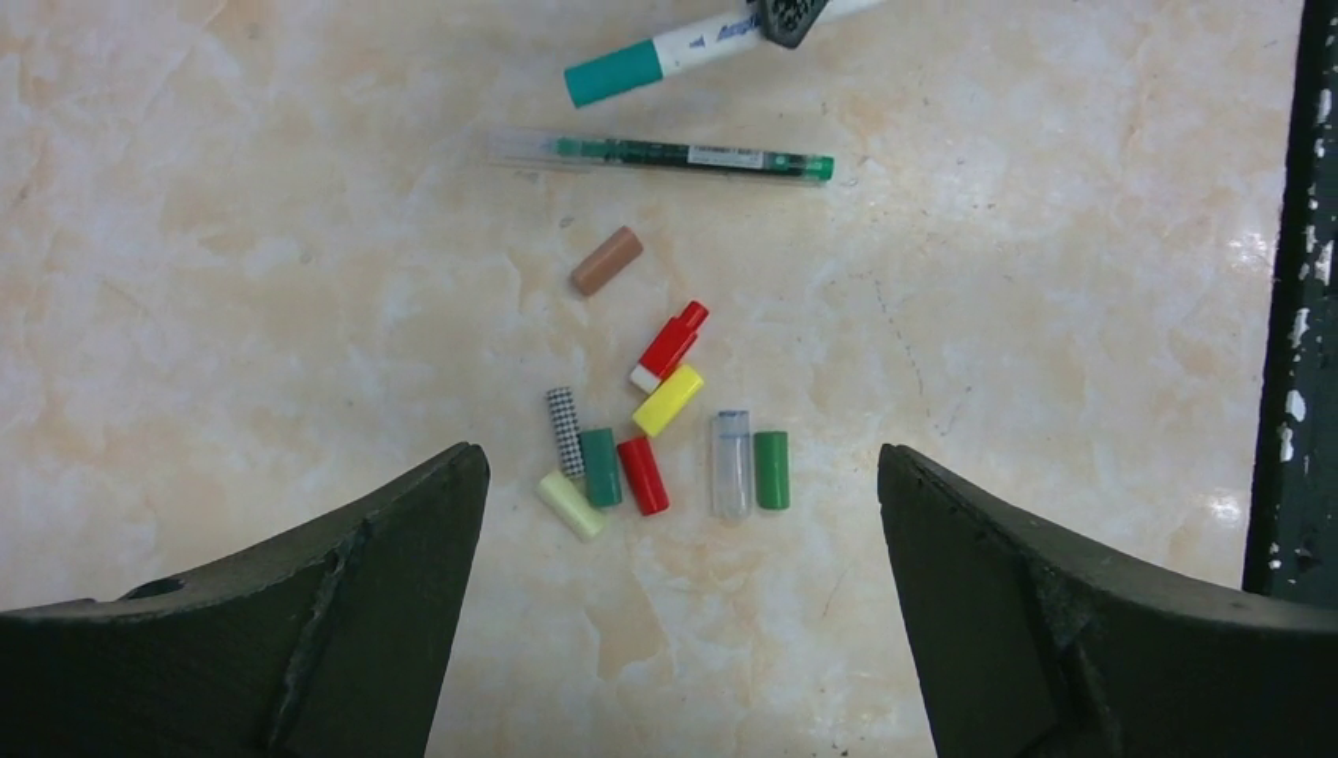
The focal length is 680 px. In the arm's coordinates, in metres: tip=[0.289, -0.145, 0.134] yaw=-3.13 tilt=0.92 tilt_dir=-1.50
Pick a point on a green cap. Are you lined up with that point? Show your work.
Green cap: at (769, 441)
Where the gripper would land, going straight down: (704, 443)
Offset right in the picture ≈ 0.025 m
Offset up in the picture ≈ 0.002 m
Picture right, in the arm's axes = (cos(yaw), sin(yaw)) = (cos(-3.13), sin(-3.13)) = (-1.000, -0.012)
Picture up, in the arm's axes = (-sin(yaw), cos(yaw)) = (0.012, -1.000)
Move = offset right × picture right + offset up × picture up = 0.025 × (-1.000, -0.012) + 0.002 × (0.012, -1.000) = (-0.025, -0.002) m
Target = tip + move = (0.289, -0.145) + (-0.025, -0.002) = (0.264, -0.147) m
Distance to move = √((-0.025)² + (-0.002)²) = 0.025 m
Lined up (within 0.02 m)? 0.025 ≥ 0.02, so no
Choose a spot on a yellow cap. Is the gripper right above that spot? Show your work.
Yellow cap: at (666, 401)
Where the gripper would land, going straight down: (704, 443)
Offset right in the picture ≈ -0.014 m
Offset up in the picture ≈ 0.016 m
Picture right, in the arm's axes = (cos(yaw), sin(yaw)) = (cos(-3.13), sin(-3.13)) = (-1.000, -0.012)
Picture up, in the arm's axes = (-sin(yaw), cos(yaw)) = (0.012, -1.000)
Move = offset right × picture right + offset up × picture up = -0.014 × (-1.000, -0.012) + 0.016 × (0.012, -1.000) = (0.014, -0.016) m
Target = tip + move = (0.289, -0.145) + (0.014, -0.016) = (0.303, -0.161) m
Distance to move = √(0.014² + (-0.016)²) = 0.021 m
Lined up (within 0.02 m)? 0.021 ≥ 0.02, so no
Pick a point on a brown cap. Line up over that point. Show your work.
Brown cap: at (616, 253)
Where the gripper would land, going straight down: (704, 443)
Offset right in the picture ≈ -0.034 m
Offset up in the picture ≈ 0.075 m
Picture right, in the arm's axes = (cos(yaw), sin(yaw)) = (cos(-3.13), sin(-3.13)) = (-1.000, -0.012)
Picture up, in the arm's axes = (-sin(yaw), cos(yaw)) = (0.012, -1.000)
Move = offset right × picture right + offset up × picture up = -0.034 × (-1.000, -0.012) + 0.075 × (0.012, -1.000) = (0.035, -0.075) m
Target = tip + move = (0.289, -0.145) + (0.035, -0.075) = (0.324, -0.220) m
Distance to move = √(0.035² + (-0.075)²) = 0.083 m
Lined up to begin with (within 0.02 m)? 0.083 ≥ 0.02, so no
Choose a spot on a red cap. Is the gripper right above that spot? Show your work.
Red cap: at (633, 450)
Where the gripper would land, going straight down: (704, 443)
Offset right in the picture ≈ -0.027 m
Offset up in the picture ≈ -0.003 m
Picture right, in the arm's axes = (cos(yaw), sin(yaw)) = (cos(-3.13), sin(-3.13)) = (-1.000, -0.012)
Picture up, in the arm's axes = (-sin(yaw), cos(yaw)) = (0.012, -1.000)
Move = offset right × picture right + offset up × picture up = -0.027 × (-1.000, -0.012) + (-0.003) × (0.012, -1.000) = (0.027, 0.003) m
Target = tip + move = (0.289, -0.145) + (0.027, 0.003) = (0.316, -0.142) m
Distance to move = √(0.027² + 0.003²) = 0.027 m
Lined up (within 0.02 m)? 0.027 ≥ 0.02, so no
